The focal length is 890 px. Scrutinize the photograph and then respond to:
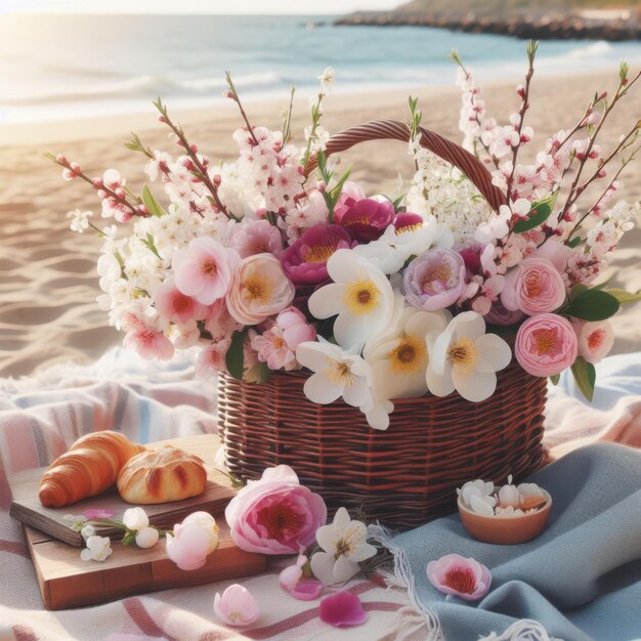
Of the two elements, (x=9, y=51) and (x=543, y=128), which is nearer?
(x=543, y=128)

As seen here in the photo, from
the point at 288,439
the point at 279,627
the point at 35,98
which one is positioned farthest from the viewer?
the point at 35,98

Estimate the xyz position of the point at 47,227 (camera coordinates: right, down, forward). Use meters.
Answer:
(-1.19, -0.41, 3.88)

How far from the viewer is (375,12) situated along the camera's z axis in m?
11.2

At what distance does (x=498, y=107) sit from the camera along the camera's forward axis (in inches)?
254

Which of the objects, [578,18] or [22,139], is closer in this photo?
[22,139]

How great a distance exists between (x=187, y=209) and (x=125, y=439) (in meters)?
0.34

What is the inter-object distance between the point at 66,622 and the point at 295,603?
0.79 ft

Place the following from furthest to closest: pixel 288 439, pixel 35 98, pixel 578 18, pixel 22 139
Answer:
pixel 578 18 > pixel 35 98 > pixel 22 139 > pixel 288 439

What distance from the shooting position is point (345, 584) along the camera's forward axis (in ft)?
3.25

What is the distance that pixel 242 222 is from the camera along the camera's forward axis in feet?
3.45

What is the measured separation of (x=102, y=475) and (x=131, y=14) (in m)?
9.42

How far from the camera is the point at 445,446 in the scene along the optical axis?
108cm

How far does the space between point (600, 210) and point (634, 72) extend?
644 cm

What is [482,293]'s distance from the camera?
1006 mm

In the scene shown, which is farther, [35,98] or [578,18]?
[578,18]

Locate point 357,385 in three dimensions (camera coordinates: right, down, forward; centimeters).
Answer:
(4, 7, 96)

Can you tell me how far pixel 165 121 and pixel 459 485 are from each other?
0.57 meters

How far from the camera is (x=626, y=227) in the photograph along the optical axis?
3.50 feet

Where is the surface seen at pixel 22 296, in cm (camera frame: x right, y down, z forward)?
(-101, -8, 301)

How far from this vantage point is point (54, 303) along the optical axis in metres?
2.91

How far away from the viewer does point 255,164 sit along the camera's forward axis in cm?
99

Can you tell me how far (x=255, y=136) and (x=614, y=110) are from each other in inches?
215
